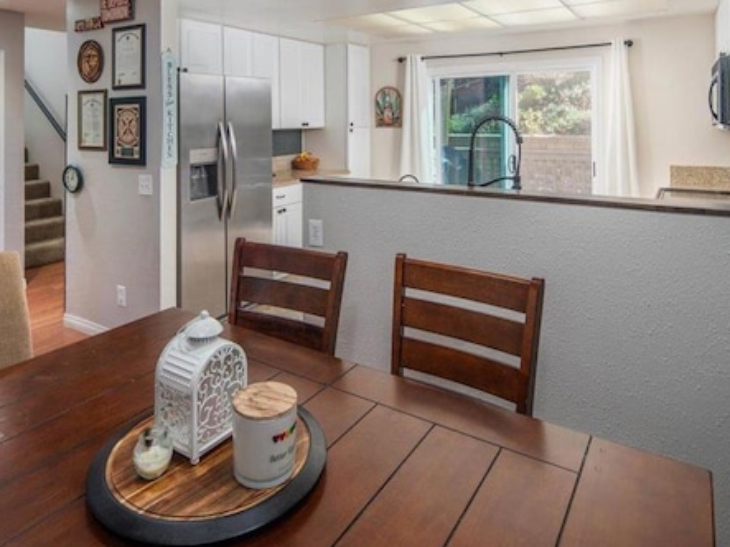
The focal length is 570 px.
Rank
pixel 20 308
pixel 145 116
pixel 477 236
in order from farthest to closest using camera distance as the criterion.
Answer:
pixel 145 116, pixel 477 236, pixel 20 308

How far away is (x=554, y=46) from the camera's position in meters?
4.73

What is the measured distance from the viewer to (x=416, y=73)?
536 centimetres

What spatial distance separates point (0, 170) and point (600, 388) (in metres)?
4.74

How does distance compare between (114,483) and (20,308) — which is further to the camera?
(20,308)

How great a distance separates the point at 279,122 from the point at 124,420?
162 inches

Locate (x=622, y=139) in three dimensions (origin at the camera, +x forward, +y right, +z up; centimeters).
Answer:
(444, 203, 106)

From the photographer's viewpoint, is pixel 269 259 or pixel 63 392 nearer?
pixel 63 392

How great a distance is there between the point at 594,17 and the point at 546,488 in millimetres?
4225

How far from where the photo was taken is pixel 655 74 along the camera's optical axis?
14.3ft

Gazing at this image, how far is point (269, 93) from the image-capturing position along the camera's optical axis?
4.22 meters

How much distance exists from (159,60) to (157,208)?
87cm

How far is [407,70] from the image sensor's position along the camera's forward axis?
17.6ft

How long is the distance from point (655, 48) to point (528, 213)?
3229 millimetres

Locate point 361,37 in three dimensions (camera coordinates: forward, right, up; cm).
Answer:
(517, -3, 219)

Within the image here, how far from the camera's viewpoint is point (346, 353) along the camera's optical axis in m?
2.55

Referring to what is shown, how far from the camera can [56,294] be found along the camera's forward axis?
488cm

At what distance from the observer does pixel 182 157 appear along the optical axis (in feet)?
11.6

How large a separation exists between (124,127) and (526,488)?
10.9 ft

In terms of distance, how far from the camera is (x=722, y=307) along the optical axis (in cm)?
170

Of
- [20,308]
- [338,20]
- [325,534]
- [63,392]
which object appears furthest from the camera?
[338,20]

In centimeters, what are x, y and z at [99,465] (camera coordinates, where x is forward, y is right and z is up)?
(103, -48, -35)
